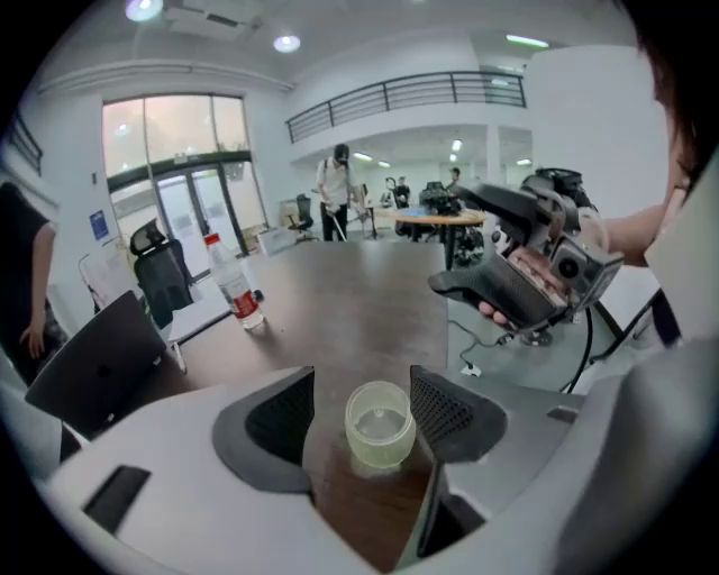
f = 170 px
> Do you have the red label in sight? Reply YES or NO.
YES
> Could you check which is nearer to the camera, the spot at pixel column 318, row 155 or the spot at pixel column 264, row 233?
The spot at pixel column 264, row 233
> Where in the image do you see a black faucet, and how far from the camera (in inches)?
This image doesn't seem to have a black faucet in it.
